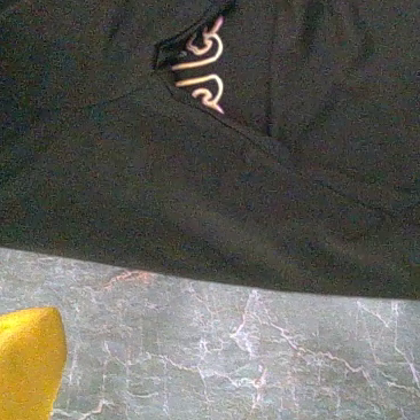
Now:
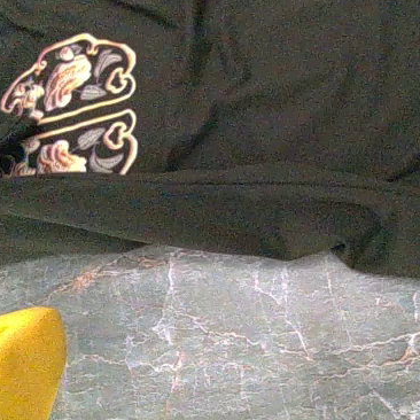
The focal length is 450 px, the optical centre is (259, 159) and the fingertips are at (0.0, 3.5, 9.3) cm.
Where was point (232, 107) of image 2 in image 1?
[353, 95]
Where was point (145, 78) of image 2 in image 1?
[234, 41]
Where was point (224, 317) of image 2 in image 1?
[318, 333]
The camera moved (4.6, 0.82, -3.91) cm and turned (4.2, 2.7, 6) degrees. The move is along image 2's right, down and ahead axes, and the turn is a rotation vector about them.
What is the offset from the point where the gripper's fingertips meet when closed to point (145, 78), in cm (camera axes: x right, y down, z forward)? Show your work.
Match in image 1: (234, 41)
Lens distortion: small
Without the rotation = (234, 41) rotated by (-4.2, -2.7, -6) degrees = (203, 79)
Disparity in x = 203 - 145 = 58 px
Pixels from centre = 203 - 259 = -56 px
Depth = (focal length × move right - pixels from centre × move ahead) / disparity = (450 × 4.6 - (-56) × (-3.91)) / 58 = (2070 - 218.96) / 58 = 1851.04 / 58 = 31.9 cm
Right of the camera = (x - centre x) × depth / focal length = (145 - 259) × 31.9 / 450 = -8.1 cm
Down from the camera = (y - centre y) × depth / focal length = (78 - 159) × 31.9 / 450 = -5.7 cm
From the fingertips = (right, down, depth) - fingertips = (-8.1, -5.7, 31.9) - (0.0, 3.5, 9.3) = (-8.1, -9.2, 22.6) cm
Between the fingers? no
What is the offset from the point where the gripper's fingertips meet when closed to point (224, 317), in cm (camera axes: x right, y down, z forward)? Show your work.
Match in image 1: (318, 333)
Lens distortion: small
Without the rotation = (318, 333) rotated by (-4.2, -2.7, -6) degrees = (318, 365)
Disparity in x = 318 - 224 = 94 px
Pixels from centre = 318 - 259 = 59 px
Depth = (focal length × move right - pixels from centre × move ahead) / disparity = (450 × 4.6 - 59 × (-3.91)) / 94 = (2070 - (-230.69)) / 94 = 2300.69 / 94 = 24.5 cm
Right of the camera = (x - centre x) × depth / focal length = (224 - 259) × 24.5 / 450 = -1.9 cm
Down from the camera = (y - centre y) × depth / focal length = (317 - 159) × 24.5 / 450 = 8.6 cm
From the fingertips = (right, down, depth) - fingertips = (-1.9, 8.6, 24.5) - (0.0, 3.5, 9.3) = (-1.9, 5.1, 15.2) cm
Between the fingers? no
